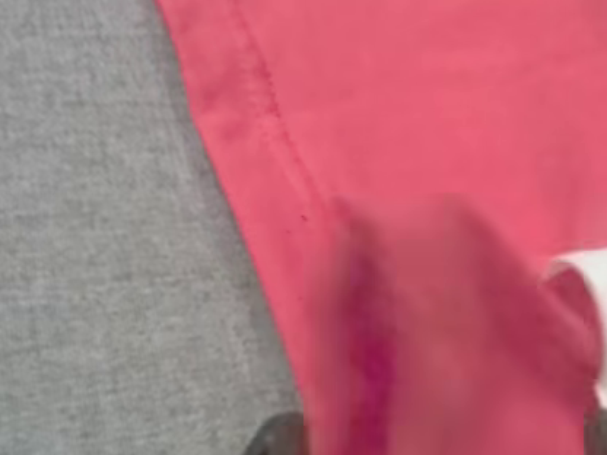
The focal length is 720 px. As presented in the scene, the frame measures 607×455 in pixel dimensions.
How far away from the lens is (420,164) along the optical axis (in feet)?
0.49

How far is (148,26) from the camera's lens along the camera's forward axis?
16.9 centimetres

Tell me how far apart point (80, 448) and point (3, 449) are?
1.1cm

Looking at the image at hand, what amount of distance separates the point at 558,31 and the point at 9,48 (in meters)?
0.12

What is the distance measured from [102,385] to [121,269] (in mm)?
22

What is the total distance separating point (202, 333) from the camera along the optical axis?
13.0cm

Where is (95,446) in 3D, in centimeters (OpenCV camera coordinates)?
(-3.3, 3.5, 11.6)

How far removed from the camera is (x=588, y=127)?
0.16 m

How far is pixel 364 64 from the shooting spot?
16.5 cm

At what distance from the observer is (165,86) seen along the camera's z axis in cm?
16.0

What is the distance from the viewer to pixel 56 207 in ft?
0.46

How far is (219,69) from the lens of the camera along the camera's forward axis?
0.518ft

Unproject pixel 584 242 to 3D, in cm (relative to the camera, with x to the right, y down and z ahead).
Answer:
(5.8, 0.2, 14.3)

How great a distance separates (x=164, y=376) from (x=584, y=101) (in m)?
0.11

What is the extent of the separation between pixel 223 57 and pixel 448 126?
0.156 ft

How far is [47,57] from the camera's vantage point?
0.16m

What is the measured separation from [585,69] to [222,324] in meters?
0.11

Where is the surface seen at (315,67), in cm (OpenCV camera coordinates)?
(0.3, -3.3, 16.2)
